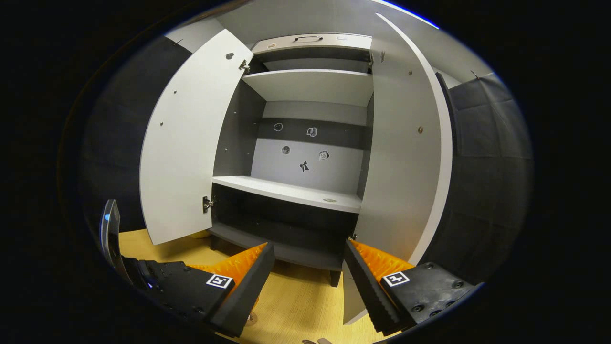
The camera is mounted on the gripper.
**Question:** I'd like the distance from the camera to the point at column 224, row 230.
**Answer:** 19.8in

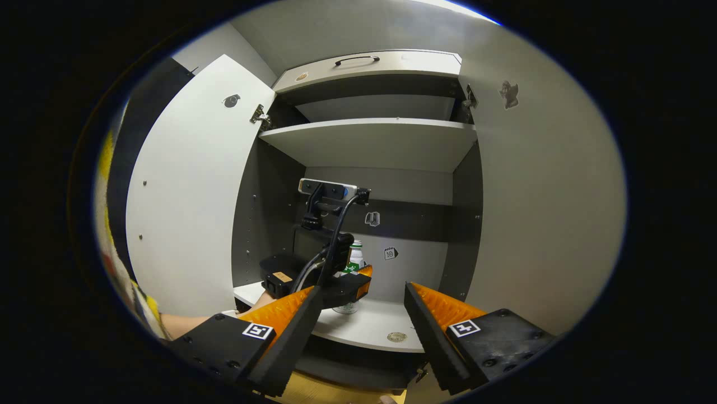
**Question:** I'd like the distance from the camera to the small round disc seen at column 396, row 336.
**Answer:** 10.1in

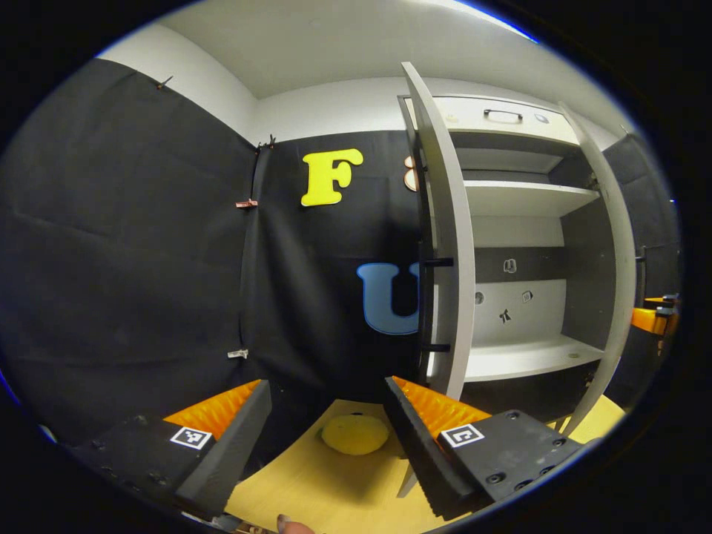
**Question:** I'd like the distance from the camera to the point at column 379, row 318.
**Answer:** 38.5in

